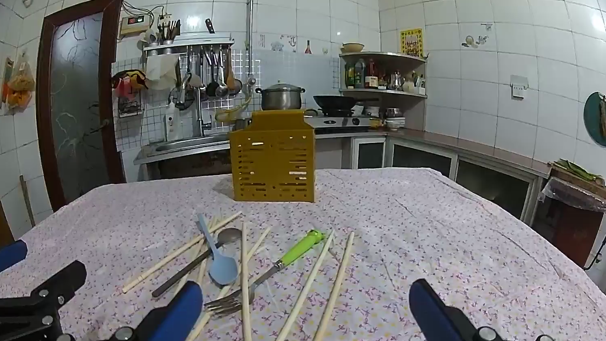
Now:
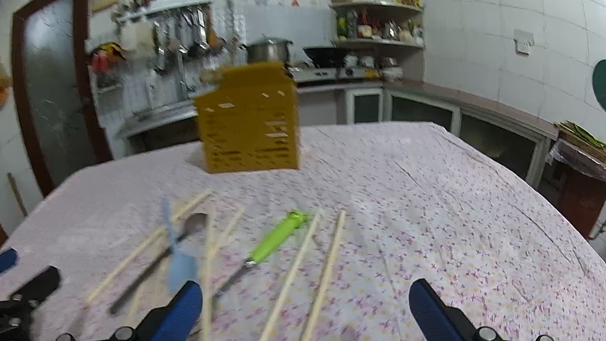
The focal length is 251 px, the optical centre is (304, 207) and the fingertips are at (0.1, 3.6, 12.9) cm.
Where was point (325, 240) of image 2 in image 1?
[339, 252]
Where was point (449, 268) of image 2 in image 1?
[437, 273]
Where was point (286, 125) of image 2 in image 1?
[306, 165]
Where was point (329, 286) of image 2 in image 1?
[344, 281]
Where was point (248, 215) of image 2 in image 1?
[274, 233]
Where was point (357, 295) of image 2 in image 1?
[365, 287]
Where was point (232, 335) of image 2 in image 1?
[268, 313]
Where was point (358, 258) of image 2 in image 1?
[365, 264]
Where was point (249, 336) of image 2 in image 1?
[282, 314]
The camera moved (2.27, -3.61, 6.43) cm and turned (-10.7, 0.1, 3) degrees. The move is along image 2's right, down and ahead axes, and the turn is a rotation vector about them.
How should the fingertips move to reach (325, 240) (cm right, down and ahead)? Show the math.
Match in image 1: (339, 252)
Lens distortion: small
With the camera's turn undone = (339, 252) rotated by (10.7, -0.1, -3) degrees = (339, 203)
Disparity in y = 203 - 240 = -37 px
Pixels from centre = 203 - 207 = -4 px
Depth = (focal length · move down - pixels from centre · move ahead) / disparity = (251 · (-3.61) - (-4) · 6.43) / (-37) = (-906.11 - (-25.72)) / (-37) = -880.39 / (-37) = 23.8 cm
Right of the camera = (x - centre x) · depth / focal length = (325 - 304) · 23.8 / 251 = 2.0 cm
Down from the camera = (y - centre y) · depth / focal length = (240 - 207) · 23.8 / 251 = 3.1 cm
From the fingertips = (right, down, depth) - fingertips = (2.0, 3.1, 23.8) - (0.1, 3.6, 12.9) = (1.9, -0.5, 10.9) cm
Is that point where the fingertips would close? no
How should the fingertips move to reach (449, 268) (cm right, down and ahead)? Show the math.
Match in image 1: (437, 273)
Lens distortion: noticeable, but triangulation still works here
With the camera's turn undone = (437, 273) rotated by (10.7, -0.1, -3) degrees = (435, 218)
Disparity in y = 218 - 268 = -50 px
Pixels from centre = 218 - 207 = 11 px
Depth = (focal length · move down - pixels from centre · move ahead) / disparity = (251 · (-3.61) - 11 · 6.43) / (-50) = (-906.11 - 70.73) / (-50) = -976.84 / (-50) = 19.5 cm
Right of the camera ≈ 13.2 cm
Down from the camera ≈ 5.6 cm
From the fingertips = (right, down, depth) - fingertips = (13.2, 5.6, 19.5) - (0.1, 3.6, 12.9) = (13.1, 2.0, 6.6) cm
Is that point where the fingertips would close? no
